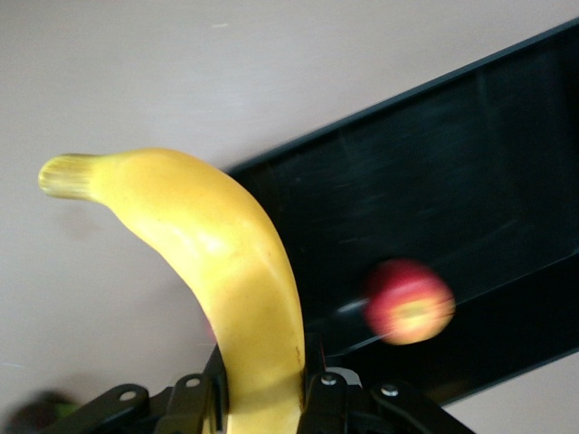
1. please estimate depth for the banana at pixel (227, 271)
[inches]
4.7 in.
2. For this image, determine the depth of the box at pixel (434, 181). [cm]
33.0 cm.
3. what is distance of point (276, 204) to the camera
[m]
0.323 m.
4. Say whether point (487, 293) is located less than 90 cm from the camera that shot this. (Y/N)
Y.
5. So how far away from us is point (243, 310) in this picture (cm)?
12.2 cm.
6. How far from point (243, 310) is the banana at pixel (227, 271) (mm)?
15 mm.
